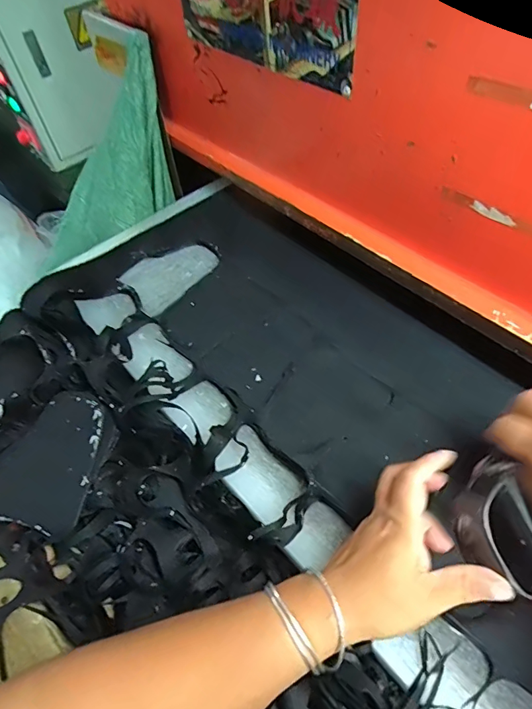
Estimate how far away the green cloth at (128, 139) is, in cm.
71.7
